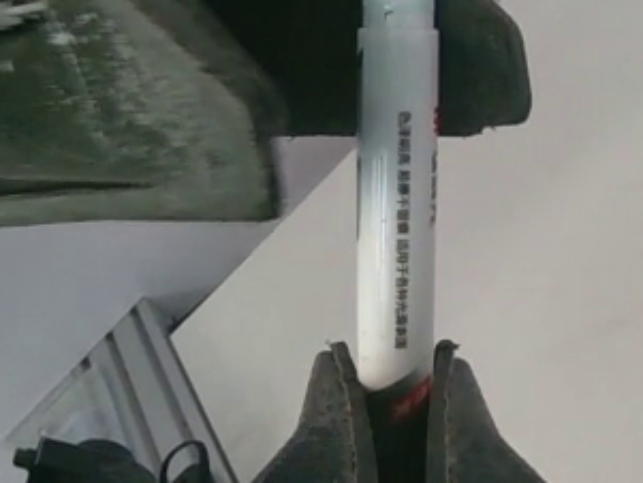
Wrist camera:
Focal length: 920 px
**Estimate the distance from the camera to pixel 612,3. Use centimetres.**
62.7

**Estimate the distance from the camera to pixel 69,110. Use centimetres.**
10.8

**Estimate the distance from the camera to pixel 406,353. Use centimetres.**
11.9

**Estimate the distance from the camera to pixel 571,479. Use centimetres.**
44.0

**Estimate the distance from the camera to pixel 244,75. Use centimetres.**
9.2

